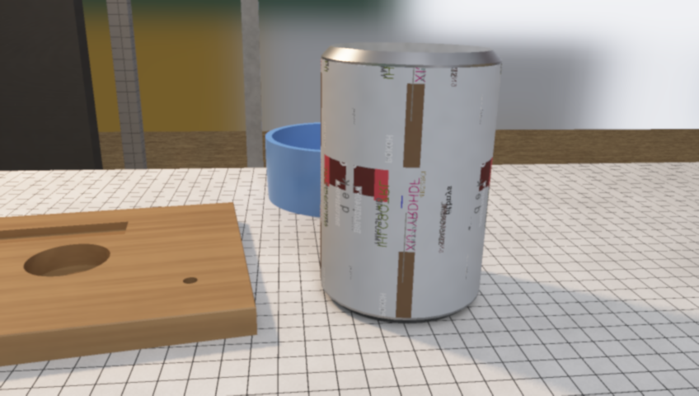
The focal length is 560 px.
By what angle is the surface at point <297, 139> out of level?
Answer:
90 degrees
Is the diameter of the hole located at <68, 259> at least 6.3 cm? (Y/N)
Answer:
N
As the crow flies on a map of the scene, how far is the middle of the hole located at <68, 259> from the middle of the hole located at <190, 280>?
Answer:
6.5 cm
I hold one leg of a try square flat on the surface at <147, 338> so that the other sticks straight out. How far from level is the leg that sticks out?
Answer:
0 degrees
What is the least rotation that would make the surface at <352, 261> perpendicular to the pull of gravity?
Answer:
90 degrees
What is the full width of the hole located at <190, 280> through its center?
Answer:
0.6 cm
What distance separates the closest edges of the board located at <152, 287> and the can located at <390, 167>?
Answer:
3.2 cm
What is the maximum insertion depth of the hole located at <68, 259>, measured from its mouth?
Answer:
1.1 cm
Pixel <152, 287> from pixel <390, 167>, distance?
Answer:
11.2 cm
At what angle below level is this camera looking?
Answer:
18 degrees
